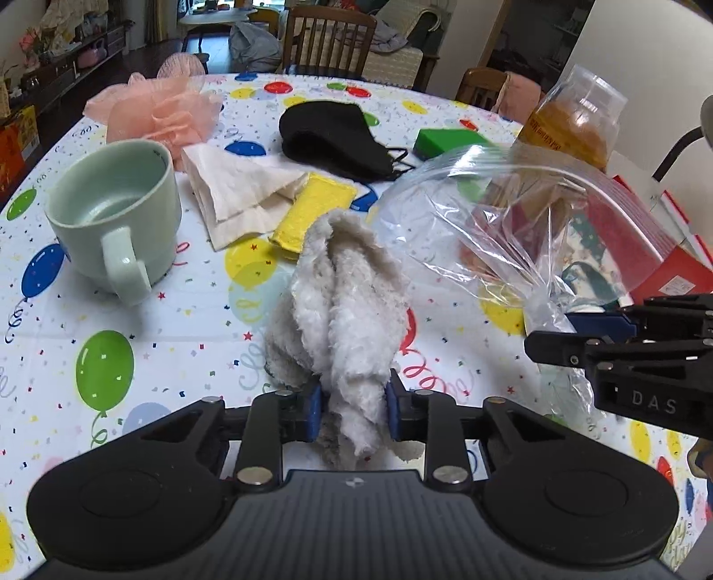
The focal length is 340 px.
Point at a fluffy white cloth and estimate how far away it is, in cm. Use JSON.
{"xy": [338, 325], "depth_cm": 13.0}
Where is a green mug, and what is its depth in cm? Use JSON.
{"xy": [139, 220], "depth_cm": 14.5}
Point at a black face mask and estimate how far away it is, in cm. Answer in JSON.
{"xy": [328, 135], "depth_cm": 28.3}
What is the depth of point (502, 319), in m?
0.24
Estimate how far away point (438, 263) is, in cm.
18.0
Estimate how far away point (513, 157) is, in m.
0.16
